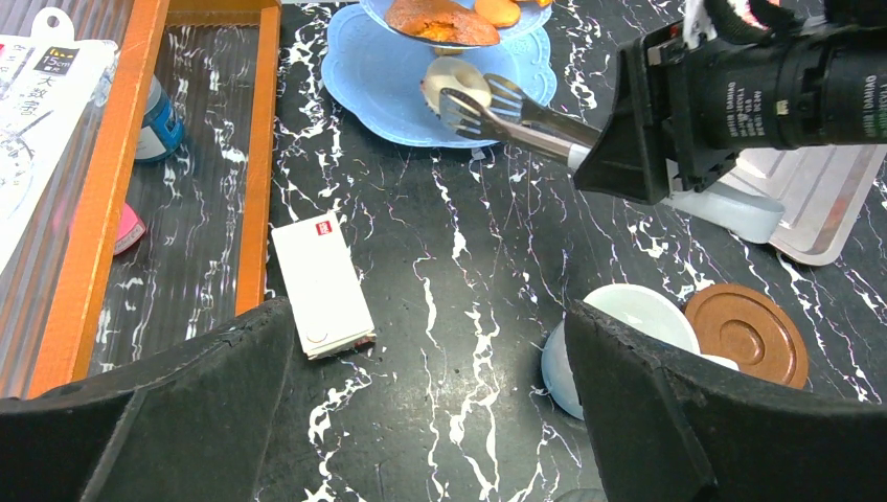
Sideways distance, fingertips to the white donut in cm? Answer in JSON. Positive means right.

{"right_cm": 2.0}

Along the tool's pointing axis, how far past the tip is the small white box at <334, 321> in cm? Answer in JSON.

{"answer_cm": 10.0}

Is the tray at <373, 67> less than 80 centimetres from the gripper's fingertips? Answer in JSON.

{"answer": true}

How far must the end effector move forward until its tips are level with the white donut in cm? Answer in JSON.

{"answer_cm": 30.6}

